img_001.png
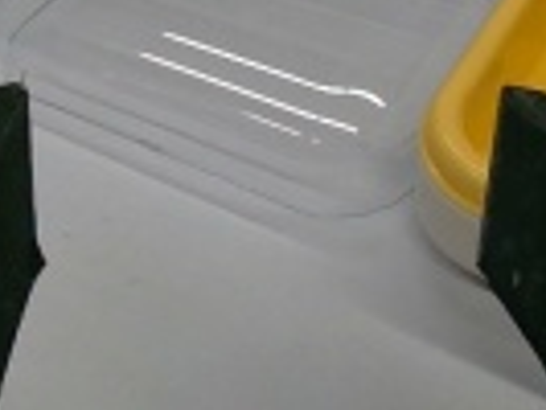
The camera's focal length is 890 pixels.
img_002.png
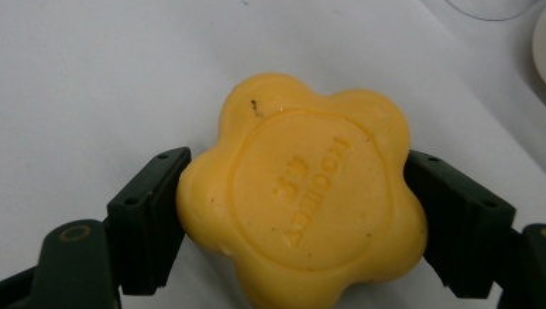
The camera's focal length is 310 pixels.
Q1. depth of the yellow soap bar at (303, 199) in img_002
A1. Around 6.4 cm.

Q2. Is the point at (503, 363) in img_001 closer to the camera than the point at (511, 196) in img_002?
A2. No.

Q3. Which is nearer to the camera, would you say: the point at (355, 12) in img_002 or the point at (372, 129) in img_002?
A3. The point at (372, 129) in img_002.

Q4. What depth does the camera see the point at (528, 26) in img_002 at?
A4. Around 11.8 cm.

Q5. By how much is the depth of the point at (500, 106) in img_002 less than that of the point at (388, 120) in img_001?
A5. 11.8 cm.

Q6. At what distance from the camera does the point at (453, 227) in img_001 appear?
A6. Around 18.5 cm.

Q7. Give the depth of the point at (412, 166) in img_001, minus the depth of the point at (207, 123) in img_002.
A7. 11.3 cm.

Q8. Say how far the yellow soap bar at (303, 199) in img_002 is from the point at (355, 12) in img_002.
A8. Around 8.6 cm.

